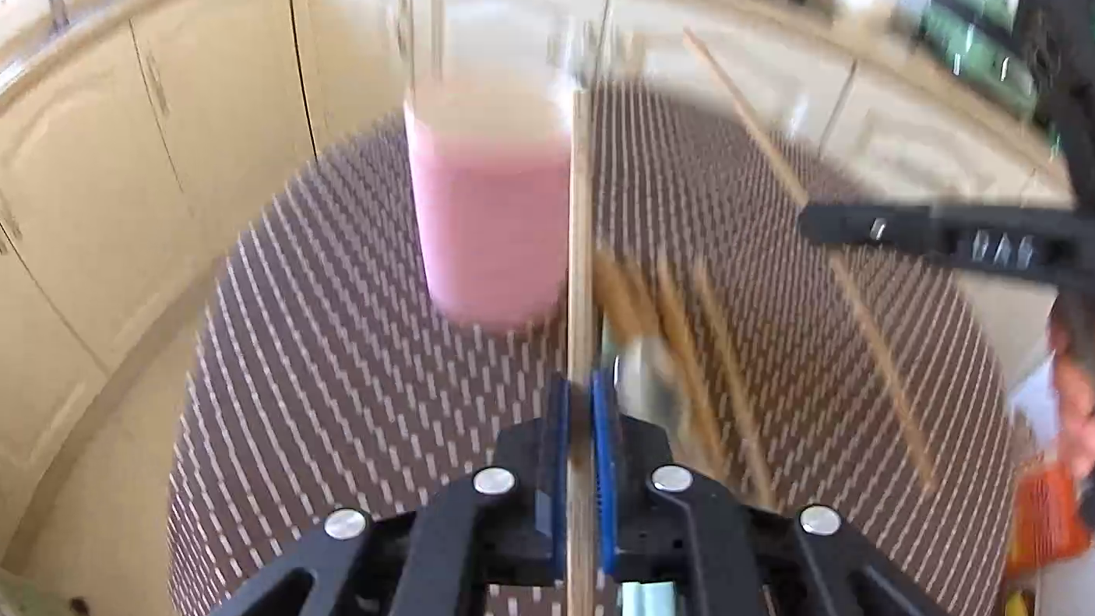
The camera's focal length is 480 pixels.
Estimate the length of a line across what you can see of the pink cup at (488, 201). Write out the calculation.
Real size ≈ 12.1 cm
Endpoints: (486, 79), (492, 329)
Apparent size = √((492 − 486)² + (329 − 79)²) = 250 px
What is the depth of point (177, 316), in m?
0.861
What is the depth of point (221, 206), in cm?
92.8
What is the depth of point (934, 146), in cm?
61.9
